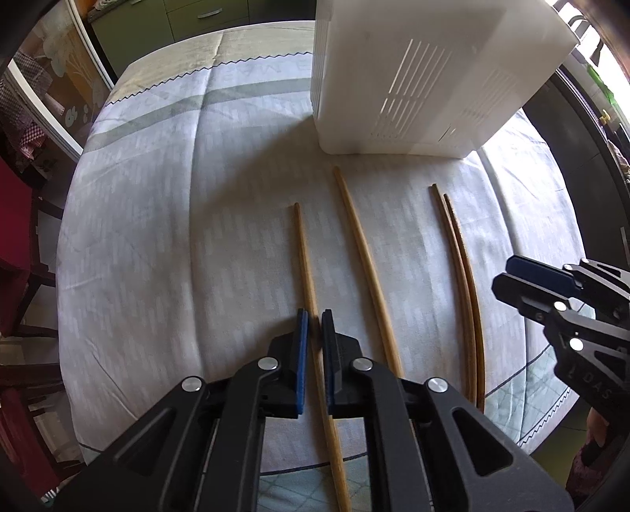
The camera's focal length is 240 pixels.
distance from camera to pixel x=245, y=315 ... 12.7cm
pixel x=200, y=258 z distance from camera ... 13.2cm
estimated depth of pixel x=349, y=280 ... 13.5cm
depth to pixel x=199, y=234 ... 13.5cm
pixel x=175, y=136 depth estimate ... 15.1cm
